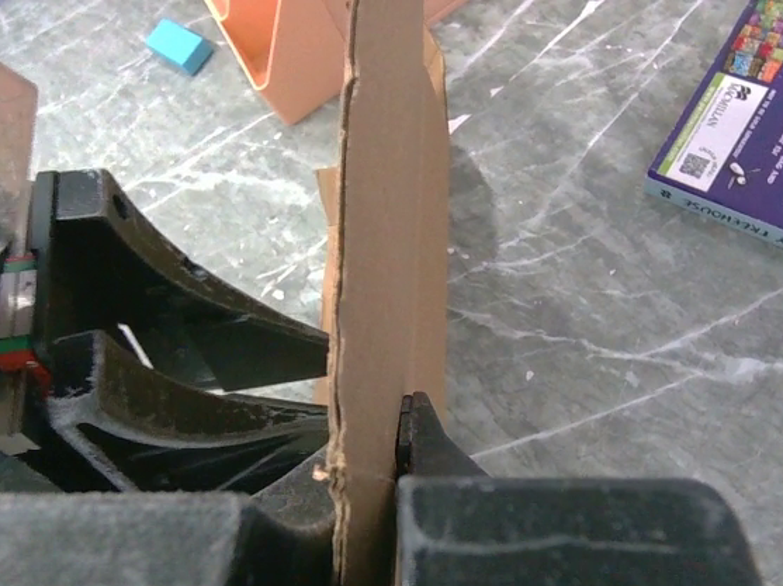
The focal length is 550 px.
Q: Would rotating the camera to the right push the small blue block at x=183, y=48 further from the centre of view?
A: yes
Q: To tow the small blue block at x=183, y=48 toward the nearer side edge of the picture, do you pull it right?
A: no
